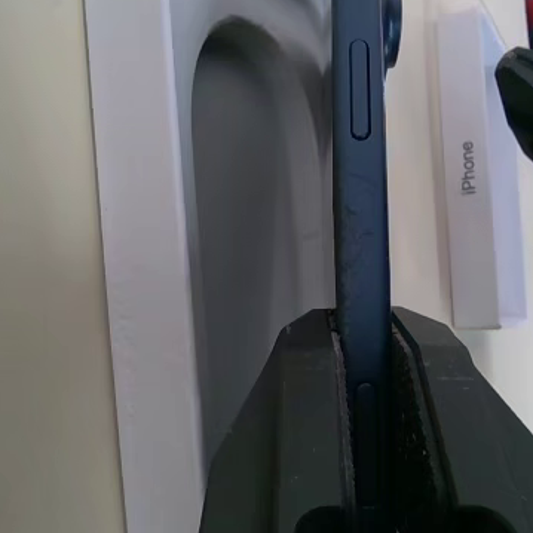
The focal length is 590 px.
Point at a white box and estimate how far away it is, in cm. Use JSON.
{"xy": [478, 144], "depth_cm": 31.4}
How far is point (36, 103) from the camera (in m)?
0.10
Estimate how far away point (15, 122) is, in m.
0.09
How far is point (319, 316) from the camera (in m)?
0.09
